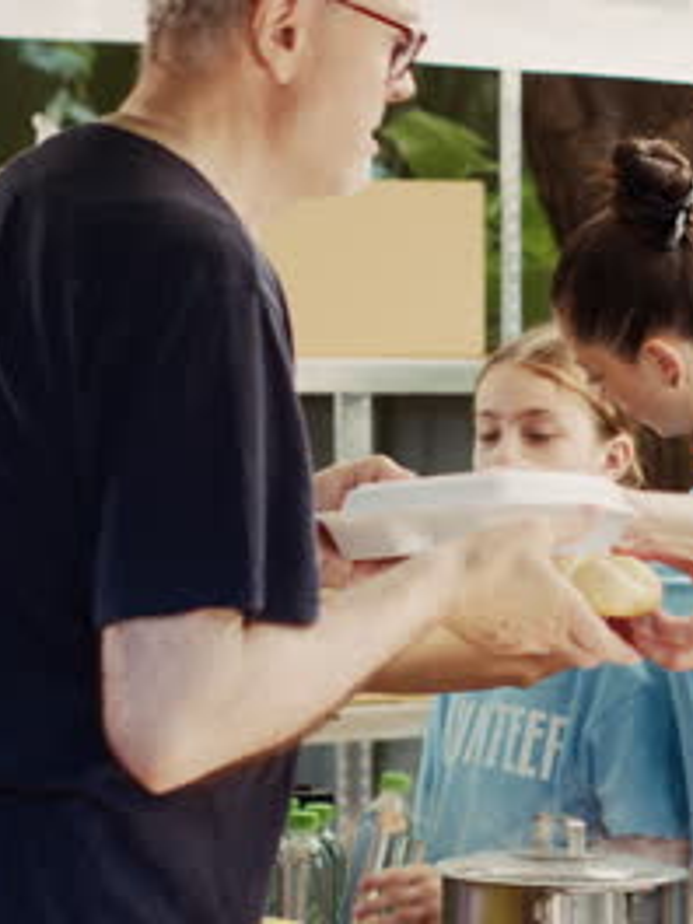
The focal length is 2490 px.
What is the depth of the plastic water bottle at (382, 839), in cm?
339.8
